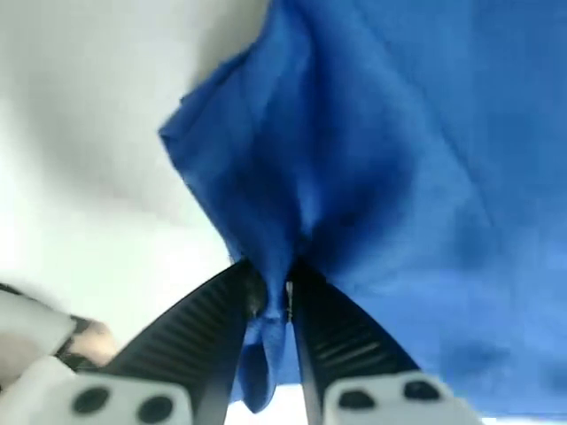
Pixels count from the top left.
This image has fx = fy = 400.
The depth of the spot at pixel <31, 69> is 10.4 cm.
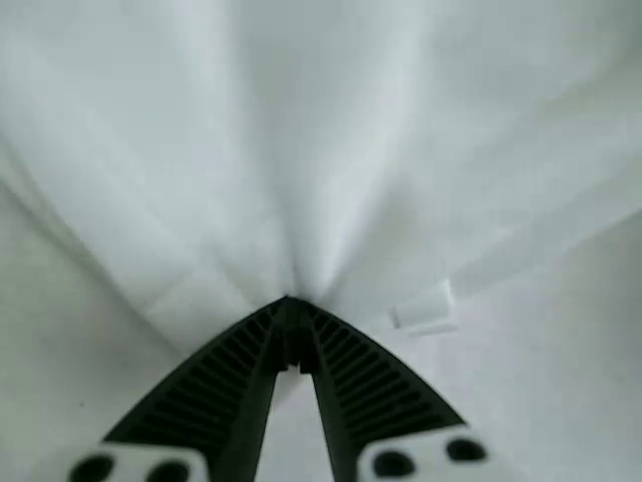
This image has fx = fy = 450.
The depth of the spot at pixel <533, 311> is 12.0 cm.
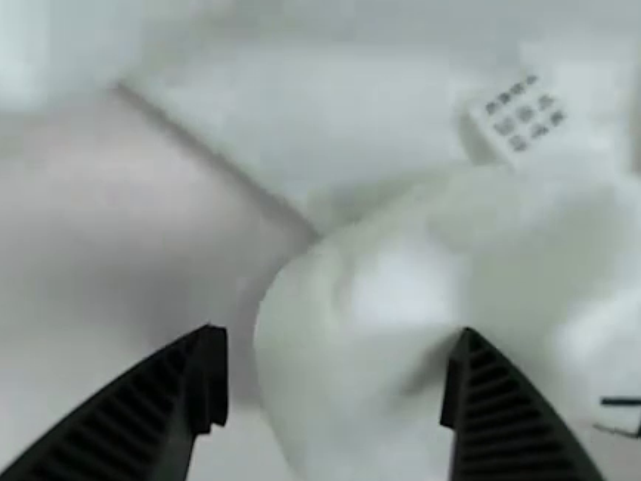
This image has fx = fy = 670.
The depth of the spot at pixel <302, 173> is 14.0 cm.
